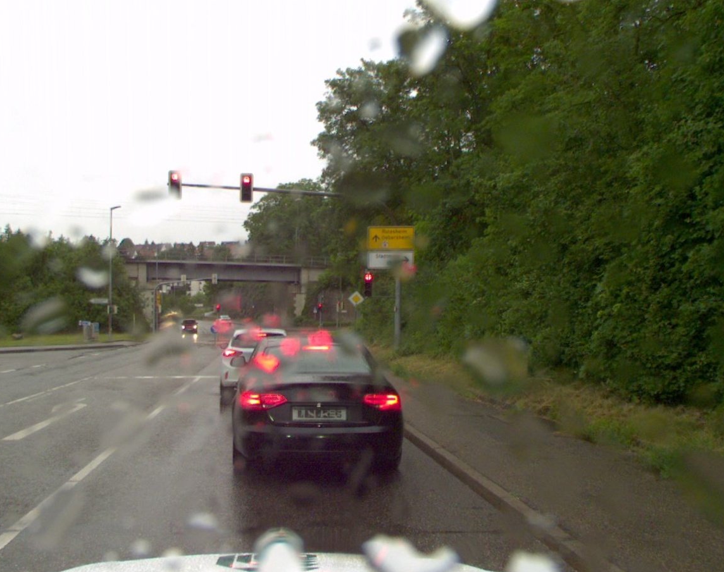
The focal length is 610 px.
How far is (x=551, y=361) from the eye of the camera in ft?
39.3

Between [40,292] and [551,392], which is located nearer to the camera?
[551,392]

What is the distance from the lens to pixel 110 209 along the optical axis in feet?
143

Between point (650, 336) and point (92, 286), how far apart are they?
205ft

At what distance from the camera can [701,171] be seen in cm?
834

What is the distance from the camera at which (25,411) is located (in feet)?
32.8

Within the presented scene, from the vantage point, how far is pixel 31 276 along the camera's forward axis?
2346 inches

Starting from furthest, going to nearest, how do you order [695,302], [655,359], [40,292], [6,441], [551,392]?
[40,292] > [551,392] > [655,359] > [695,302] > [6,441]

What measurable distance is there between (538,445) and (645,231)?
3.44m

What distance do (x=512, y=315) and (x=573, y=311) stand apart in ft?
6.91

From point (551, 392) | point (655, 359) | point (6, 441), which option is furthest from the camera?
point (551, 392)

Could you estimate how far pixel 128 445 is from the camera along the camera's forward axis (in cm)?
710

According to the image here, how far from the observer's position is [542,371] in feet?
39.1

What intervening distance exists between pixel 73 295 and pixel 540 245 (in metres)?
55.1

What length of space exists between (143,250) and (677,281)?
71842 mm

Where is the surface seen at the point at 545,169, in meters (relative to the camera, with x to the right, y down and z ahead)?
(3.73, -2.39, 14.09)

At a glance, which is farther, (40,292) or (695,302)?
(40,292)

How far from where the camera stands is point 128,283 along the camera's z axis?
64.5 meters

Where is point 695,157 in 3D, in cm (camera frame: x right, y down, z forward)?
(396, -153, 847)

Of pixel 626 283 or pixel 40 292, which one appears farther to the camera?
pixel 40 292

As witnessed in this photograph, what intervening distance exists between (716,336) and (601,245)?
2761 millimetres

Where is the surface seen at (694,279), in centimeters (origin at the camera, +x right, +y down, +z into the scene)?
(383, -4, 810)

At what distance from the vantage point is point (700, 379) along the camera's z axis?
8.31 m
